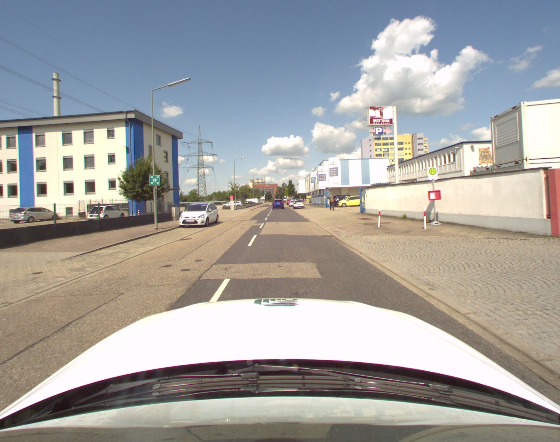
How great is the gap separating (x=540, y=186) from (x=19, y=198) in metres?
46.8

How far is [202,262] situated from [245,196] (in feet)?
191

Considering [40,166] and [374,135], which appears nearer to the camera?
[374,135]

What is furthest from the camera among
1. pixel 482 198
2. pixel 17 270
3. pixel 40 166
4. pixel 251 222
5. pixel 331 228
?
pixel 40 166

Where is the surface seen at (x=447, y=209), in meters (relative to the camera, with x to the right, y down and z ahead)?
(7.58, -0.56, 12.24)

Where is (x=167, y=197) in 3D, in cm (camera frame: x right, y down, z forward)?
(-1644, -349, 3813)

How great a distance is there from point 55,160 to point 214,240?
106 ft

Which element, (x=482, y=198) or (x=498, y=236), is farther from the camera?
(x=482, y=198)

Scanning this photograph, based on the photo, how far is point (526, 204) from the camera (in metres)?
8.98

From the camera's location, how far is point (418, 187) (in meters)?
14.1

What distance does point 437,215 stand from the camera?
12933 mm

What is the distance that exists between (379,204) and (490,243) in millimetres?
10367

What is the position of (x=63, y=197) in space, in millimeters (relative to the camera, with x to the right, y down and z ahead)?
(-26221, -2868, 31303)

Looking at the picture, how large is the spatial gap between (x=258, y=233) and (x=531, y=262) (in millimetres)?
9637

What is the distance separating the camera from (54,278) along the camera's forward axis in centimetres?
620

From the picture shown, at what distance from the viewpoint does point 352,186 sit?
64.6 metres

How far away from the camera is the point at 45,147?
31035 millimetres

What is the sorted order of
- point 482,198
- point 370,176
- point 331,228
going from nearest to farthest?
point 482,198, point 331,228, point 370,176

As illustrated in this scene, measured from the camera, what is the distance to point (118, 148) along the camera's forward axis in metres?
30.2

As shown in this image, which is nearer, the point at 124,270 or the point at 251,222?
the point at 124,270

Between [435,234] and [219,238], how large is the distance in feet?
28.3

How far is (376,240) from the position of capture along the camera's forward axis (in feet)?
32.3

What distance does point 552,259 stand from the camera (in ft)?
19.8
